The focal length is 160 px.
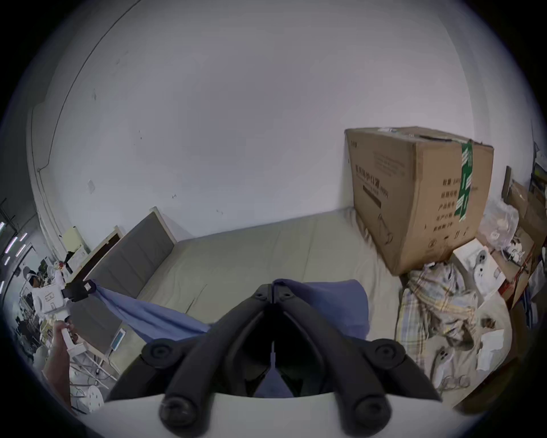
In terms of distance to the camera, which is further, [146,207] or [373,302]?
[146,207]

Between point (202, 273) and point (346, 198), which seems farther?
point (346, 198)

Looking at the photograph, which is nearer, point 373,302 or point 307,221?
point 373,302

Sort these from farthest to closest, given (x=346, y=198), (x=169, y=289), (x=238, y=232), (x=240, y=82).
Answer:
1. (x=238, y=232)
2. (x=346, y=198)
3. (x=169, y=289)
4. (x=240, y=82)

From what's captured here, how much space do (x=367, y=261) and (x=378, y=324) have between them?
0.954 feet

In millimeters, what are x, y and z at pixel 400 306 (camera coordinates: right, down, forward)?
(435, 298, 390)

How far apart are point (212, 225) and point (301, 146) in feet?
2.822

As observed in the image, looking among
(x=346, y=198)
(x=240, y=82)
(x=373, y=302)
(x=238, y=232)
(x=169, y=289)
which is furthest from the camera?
(x=238, y=232)

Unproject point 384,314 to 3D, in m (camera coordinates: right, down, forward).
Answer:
(0.369, 0.318, 0.394)

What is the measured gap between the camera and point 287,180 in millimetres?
966

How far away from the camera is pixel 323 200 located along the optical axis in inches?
39.72

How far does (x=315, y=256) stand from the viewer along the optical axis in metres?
0.737

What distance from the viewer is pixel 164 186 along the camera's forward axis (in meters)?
1.061

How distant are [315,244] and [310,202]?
329mm

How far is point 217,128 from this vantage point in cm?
82.9

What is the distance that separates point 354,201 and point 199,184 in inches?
41.42

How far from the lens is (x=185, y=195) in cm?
108.6

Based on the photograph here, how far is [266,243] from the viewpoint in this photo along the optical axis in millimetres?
932

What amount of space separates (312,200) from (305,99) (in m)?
0.609

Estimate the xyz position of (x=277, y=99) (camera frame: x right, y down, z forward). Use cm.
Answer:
(2.4, -64.8, 72.0)

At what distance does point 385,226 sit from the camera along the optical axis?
56.1 centimetres

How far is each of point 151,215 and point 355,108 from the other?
163.5cm

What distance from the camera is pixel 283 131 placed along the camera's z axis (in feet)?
2.676
